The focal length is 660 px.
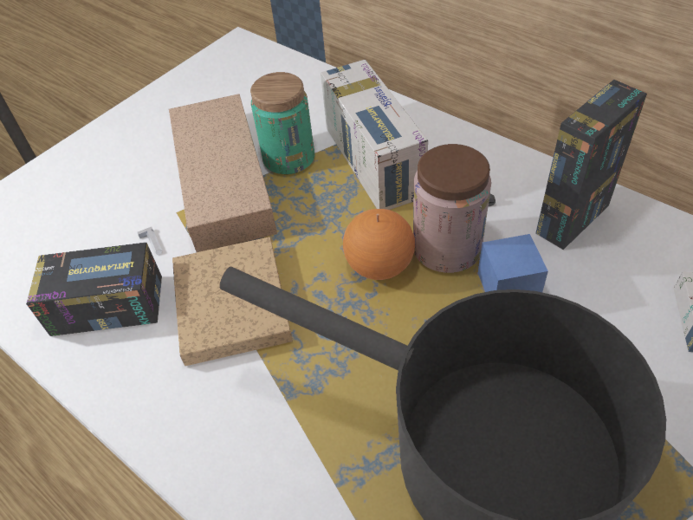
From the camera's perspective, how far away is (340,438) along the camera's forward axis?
0.61m

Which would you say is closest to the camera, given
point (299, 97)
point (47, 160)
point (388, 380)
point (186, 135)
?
point (388, 380)

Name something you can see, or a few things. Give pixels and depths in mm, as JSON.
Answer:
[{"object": "cube", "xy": [512, 264], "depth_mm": 664}, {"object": "box", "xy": [220, 312], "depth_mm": 687}, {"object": "jar", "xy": [450, 207], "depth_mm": 644}]

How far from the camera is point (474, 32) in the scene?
106.3cm

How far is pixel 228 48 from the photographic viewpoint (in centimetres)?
105.0

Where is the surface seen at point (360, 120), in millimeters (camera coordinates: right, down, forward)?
(17, -163, 767)

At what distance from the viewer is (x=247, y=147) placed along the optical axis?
81.9 cm

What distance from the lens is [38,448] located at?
1.31 metres

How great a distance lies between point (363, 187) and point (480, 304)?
11.74 inches

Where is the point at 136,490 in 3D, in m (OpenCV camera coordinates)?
(-0.398, 0.438, 1.245)

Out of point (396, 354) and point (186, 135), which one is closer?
point (396, 354)

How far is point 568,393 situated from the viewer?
622mm

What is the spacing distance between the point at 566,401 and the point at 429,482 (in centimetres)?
20.1

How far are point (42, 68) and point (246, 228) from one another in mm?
1805

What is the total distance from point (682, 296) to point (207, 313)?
48.9cm

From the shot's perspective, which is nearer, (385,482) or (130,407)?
(385,482)

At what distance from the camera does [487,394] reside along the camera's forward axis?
24.64 inches

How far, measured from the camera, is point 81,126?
198.6cm
